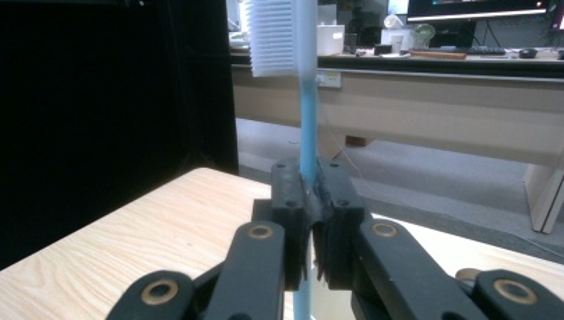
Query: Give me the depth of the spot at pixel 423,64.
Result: Approx. 101.4 cm
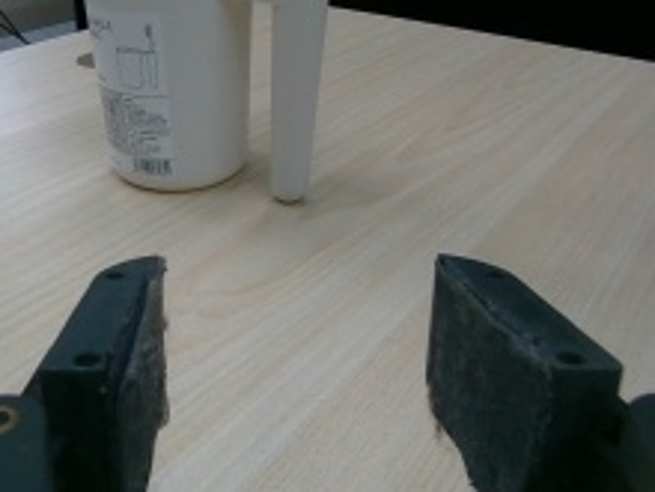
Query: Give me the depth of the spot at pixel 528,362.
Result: Approx. 7.9 cm
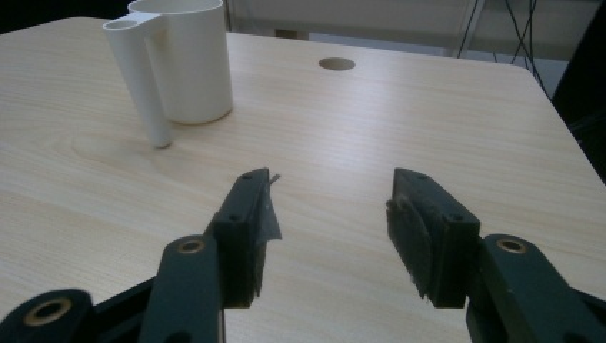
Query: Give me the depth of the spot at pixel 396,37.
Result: Approx. 151.3 cm
